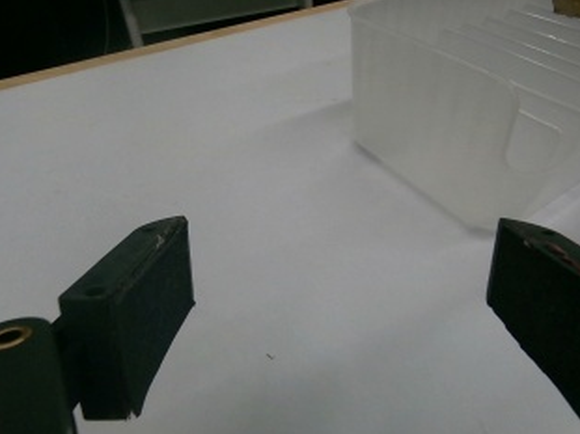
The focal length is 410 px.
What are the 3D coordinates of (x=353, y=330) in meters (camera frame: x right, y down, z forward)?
(0.030, 0.054, 0.190)

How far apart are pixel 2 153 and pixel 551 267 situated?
1.145 feet

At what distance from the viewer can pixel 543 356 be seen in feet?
0.263

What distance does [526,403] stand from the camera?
0.163 metres

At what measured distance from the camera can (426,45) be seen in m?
0.198

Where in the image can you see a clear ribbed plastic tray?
(487, 107)

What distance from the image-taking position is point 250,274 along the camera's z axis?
216mm

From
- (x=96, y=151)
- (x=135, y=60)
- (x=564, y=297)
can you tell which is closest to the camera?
(x=564, y=297)

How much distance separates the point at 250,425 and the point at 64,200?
18.8 cm

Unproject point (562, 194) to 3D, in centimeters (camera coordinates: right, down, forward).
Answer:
(17.4, -1.4, 25.2)

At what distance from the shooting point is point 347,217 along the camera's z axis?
0.244m

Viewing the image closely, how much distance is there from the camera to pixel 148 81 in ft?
1.241

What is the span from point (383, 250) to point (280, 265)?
0.189 ft

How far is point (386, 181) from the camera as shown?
0.266 meters

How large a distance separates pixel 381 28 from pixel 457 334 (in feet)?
0.532

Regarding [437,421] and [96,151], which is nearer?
[437,421]

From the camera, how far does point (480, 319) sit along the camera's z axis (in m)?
0.192

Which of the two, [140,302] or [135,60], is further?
[135,60]
